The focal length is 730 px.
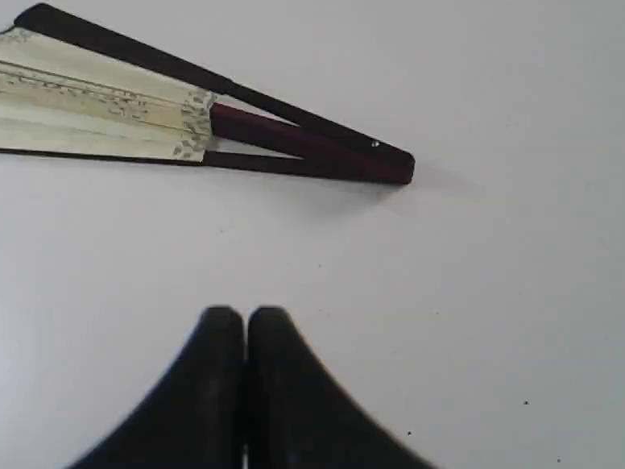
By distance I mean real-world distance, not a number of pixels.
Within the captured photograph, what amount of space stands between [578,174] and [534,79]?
8.0 cm

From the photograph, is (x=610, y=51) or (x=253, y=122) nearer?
(x=253, y=122)

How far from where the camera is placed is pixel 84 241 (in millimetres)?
443

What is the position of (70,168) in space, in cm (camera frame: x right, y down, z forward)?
(-16.0, -4.3, 47.2)

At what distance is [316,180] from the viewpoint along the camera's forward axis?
1.520 feet

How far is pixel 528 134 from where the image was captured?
1.570 ft

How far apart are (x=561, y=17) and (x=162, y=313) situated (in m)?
0.35

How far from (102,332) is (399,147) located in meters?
0.22

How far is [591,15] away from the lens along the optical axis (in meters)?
0.53

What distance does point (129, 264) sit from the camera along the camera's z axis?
1.422 feet

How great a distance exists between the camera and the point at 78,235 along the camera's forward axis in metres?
0.45

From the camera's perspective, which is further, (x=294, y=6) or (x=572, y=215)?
(x=294, y=6)

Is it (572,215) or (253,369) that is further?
(572,215)

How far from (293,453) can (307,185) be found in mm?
390

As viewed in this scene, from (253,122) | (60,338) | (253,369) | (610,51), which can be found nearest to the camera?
(253,369)

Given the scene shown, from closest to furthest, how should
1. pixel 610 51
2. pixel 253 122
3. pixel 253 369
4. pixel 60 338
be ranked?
pixel 253 369
pixel 60 338
pixel 253 122
pixel 610 51

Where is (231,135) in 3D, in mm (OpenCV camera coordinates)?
(-53, -64, 473)

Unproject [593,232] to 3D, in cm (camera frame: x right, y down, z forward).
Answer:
(16.0, -0.2, 44.0)

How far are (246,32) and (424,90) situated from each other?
0.14m

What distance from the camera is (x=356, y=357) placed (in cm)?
40.2

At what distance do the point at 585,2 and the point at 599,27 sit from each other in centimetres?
2.8

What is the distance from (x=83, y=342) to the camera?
0.41 m

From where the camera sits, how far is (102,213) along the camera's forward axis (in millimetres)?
452
